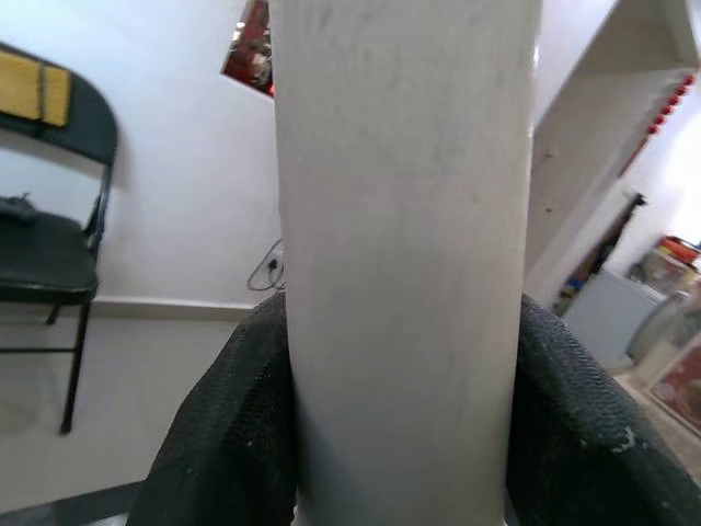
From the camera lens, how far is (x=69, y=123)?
1.001 metres

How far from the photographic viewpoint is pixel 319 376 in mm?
64

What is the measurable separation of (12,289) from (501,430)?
38.78 inches

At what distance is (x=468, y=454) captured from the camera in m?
0.064

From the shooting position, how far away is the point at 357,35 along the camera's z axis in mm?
54

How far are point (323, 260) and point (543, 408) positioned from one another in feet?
0.120

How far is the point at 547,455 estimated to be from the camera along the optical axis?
0.202 feet

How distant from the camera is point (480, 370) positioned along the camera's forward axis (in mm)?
62

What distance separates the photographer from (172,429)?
6.2 cm

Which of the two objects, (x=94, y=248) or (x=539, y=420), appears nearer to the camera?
(x=539, y=420)

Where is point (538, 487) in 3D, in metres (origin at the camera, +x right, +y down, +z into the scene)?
(0.027, 0.033, 0.063)

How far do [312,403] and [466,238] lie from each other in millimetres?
33

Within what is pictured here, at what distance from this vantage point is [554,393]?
61mm

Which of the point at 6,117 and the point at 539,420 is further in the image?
the point at 6,117

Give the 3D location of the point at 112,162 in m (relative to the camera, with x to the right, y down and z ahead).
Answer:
(-0.587, -0.233, 1.082)
